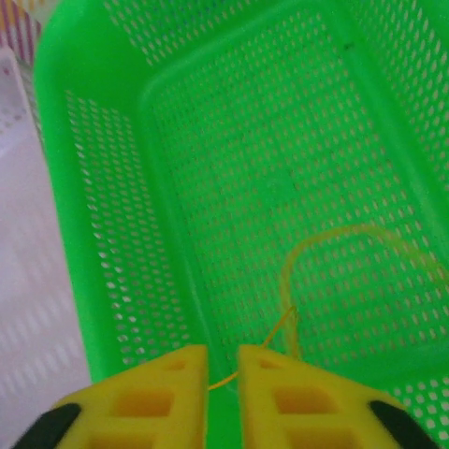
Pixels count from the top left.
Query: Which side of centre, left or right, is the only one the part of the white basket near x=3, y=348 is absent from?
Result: Right
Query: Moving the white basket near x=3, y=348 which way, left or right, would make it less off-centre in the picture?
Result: Right
